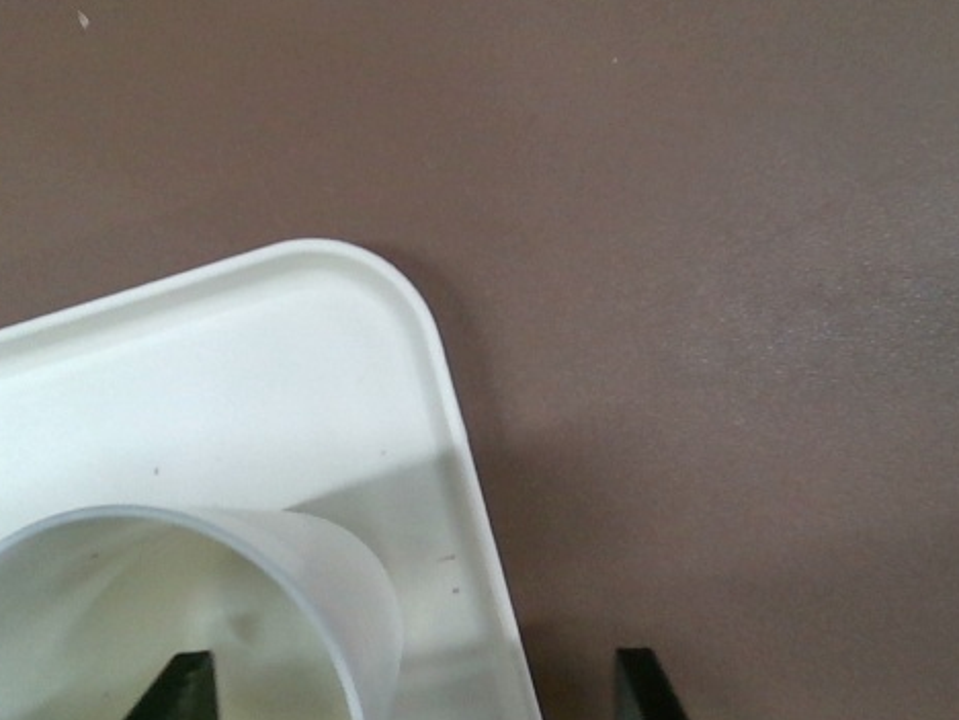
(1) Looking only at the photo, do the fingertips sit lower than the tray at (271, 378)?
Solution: yep
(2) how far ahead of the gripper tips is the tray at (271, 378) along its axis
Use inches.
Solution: about 1.9 in
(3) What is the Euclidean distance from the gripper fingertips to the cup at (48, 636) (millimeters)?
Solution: about 72 mm
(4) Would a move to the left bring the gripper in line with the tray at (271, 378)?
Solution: yep
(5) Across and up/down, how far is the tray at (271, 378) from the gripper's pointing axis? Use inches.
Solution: left: 1.5 in and up: 2.2 in
